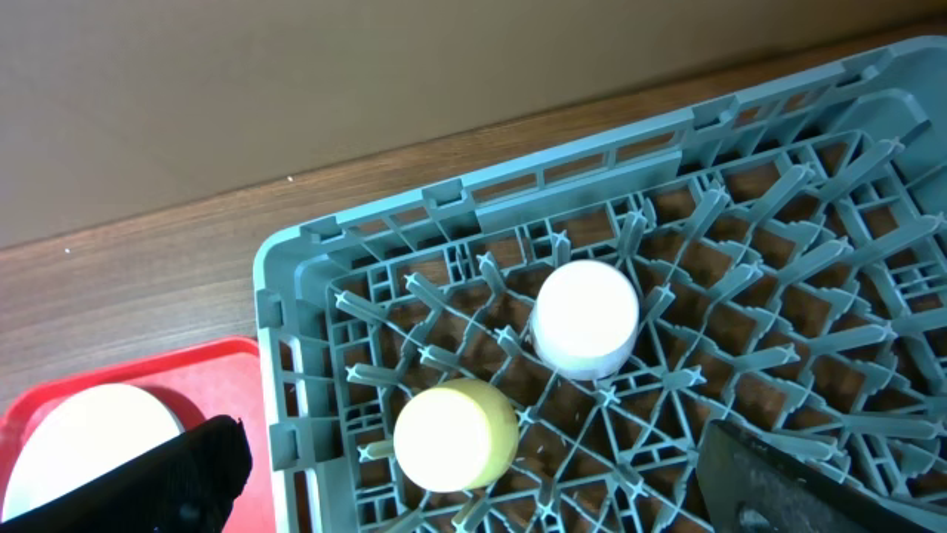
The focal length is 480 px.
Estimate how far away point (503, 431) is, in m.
0.289
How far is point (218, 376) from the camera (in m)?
0.437
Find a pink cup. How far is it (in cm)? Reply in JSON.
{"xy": [583, 320], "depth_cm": 27.4}
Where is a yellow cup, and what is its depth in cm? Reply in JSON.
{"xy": [455, 434], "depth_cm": 27.0}
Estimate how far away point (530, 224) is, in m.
0.404
